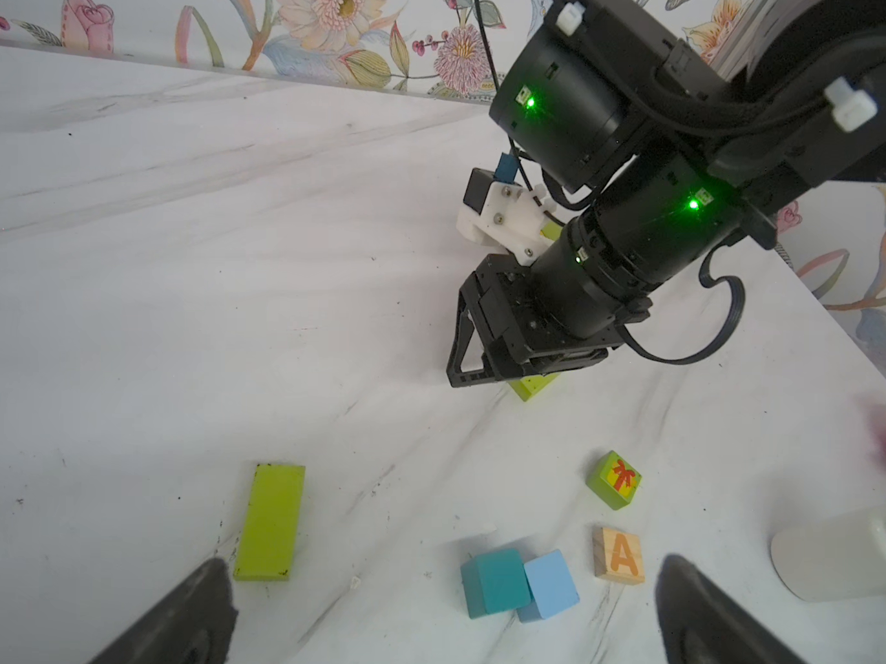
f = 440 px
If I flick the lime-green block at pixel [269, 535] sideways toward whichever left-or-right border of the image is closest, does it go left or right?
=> left
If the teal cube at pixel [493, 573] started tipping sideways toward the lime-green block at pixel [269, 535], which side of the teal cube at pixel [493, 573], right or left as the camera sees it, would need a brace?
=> left
